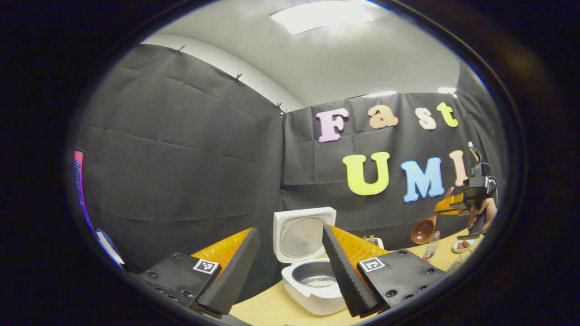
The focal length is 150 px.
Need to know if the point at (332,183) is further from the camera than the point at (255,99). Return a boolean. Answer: False
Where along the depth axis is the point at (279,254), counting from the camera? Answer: 46.3 centimetres
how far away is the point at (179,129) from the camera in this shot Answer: 57.3 centimetres
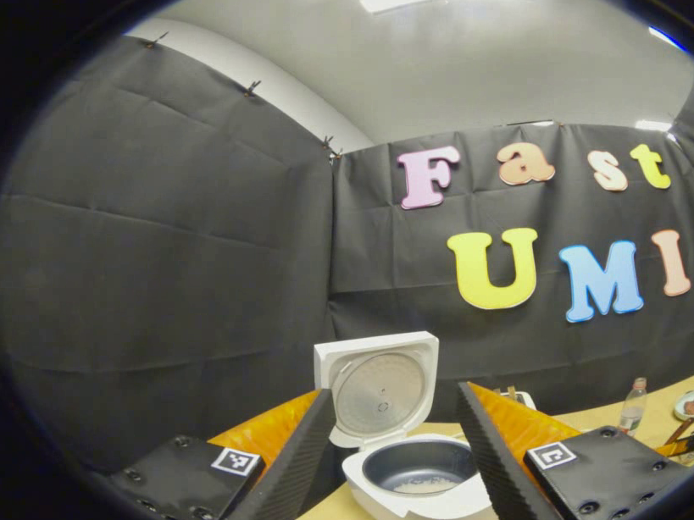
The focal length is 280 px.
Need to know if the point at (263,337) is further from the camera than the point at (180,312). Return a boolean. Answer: True
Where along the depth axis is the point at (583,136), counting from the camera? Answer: 81.8 centimetres
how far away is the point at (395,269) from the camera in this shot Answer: 112.3 centimetres
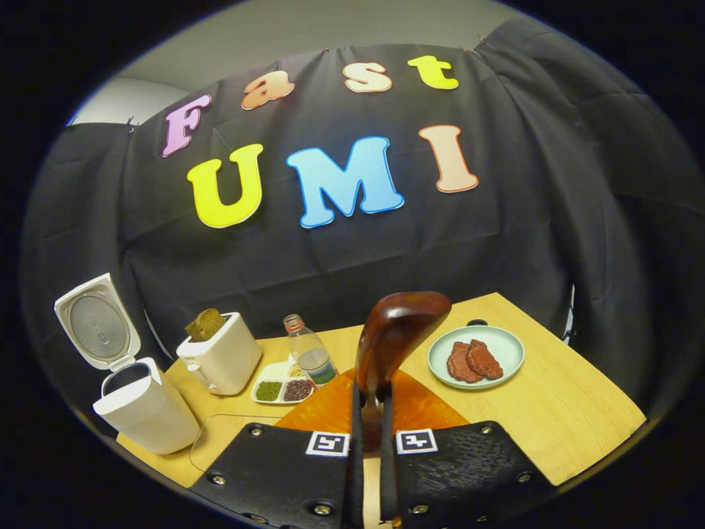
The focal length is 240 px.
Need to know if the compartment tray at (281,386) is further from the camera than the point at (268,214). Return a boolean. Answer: False
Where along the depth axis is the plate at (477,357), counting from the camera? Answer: 38.1 centimetres
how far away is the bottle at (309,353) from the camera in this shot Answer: 36.7 centimetres
